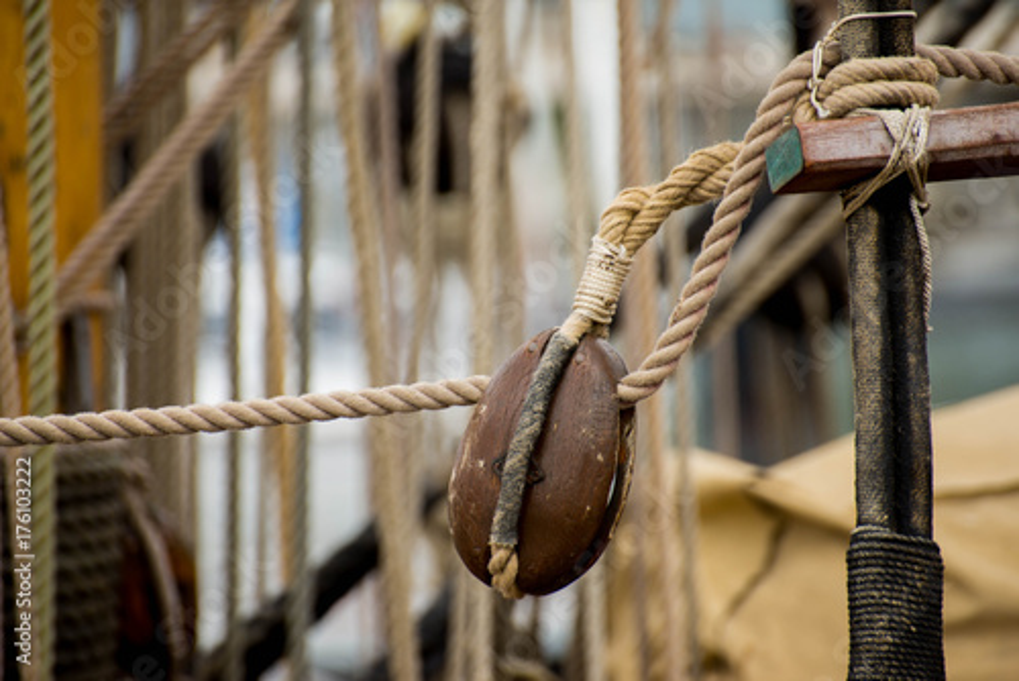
Can you measure the rope knot at (875, 86) to the wooden pulley block at (553, 472)?
A) 15 cm
B) 31 cm
Answer: B
Estimate the distance between the camera and the rope knot at (875, 86).
A) 94 cm
B) 343 cm
C) 145 cm
D) 223 cm
Answer: A
Find the true width of the wooden pulley block at (553, 472).
A) 7 cm
B) 11 cm
Answer: B
How long is it, the wooden pulley block at (553, 472)?
A) 11 cm
B) 16 cm
Answer: B
How much distance separates the camera from the wooden pulley block at (553, 472)?
A) 172 cm
B) 93 cm
C) 50 cm
Answer: B
